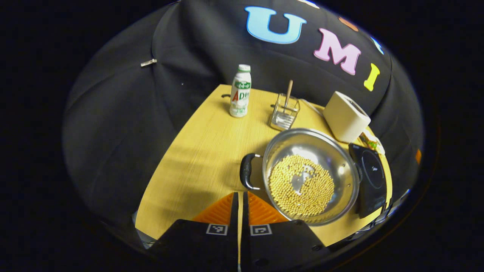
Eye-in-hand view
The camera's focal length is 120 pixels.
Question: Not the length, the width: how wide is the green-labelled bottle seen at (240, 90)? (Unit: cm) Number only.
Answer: 5.6

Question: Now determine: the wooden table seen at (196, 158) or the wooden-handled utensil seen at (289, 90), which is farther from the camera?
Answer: wooden-handled utensil

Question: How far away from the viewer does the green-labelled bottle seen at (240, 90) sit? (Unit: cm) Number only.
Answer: 33.3

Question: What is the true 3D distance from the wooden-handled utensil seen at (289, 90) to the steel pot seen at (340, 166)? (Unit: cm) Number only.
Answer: 33.1

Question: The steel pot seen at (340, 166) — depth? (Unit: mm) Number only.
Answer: 254

